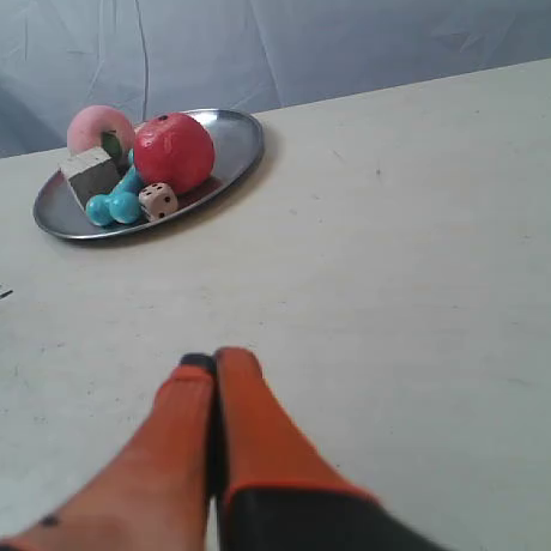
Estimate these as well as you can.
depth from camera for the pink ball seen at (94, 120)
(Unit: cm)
65.6
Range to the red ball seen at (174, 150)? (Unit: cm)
55.5
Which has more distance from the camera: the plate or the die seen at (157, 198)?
plate
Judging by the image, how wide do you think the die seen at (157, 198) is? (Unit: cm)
3.2
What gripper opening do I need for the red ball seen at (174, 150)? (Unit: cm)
7.9
